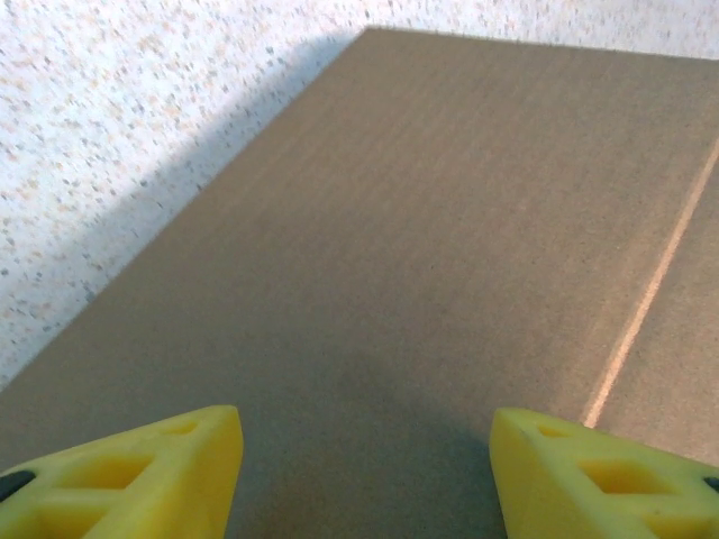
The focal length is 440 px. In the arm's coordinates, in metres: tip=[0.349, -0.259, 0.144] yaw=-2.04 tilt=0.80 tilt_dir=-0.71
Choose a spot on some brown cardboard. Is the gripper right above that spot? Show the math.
Brown cardboard: at (430, 249)
Where the gripper would land: (351, 425)
Error right in the image ≈ 0.025 m
Error up in the image ≈ 0.050 m
Image right, in the arm's axes = (cos(yaw), sin(yaw)) = (cos(-2.04), sin(-2.04)) = (-0.452, -0.892)
Image up, in the arm's axes = (-sin(yaw), cos(yaw)) = (0.892, -0.452)
Move = error right * image right + error up * image up = 0.025 * (-0.452, -0.892) + 0.050 * (0.892, -0.452) = (0.033, -0.045) m
Goal = tip + move = (0.349, -0.259) + (0.033, -0.045) = (0.382, -0.304) m
Length of the move = sqrt(0.033^2 + (-0.045)^2) = 0.056 m
Lined up (within 0.02 m)? 0.056 >= 0.02, so no
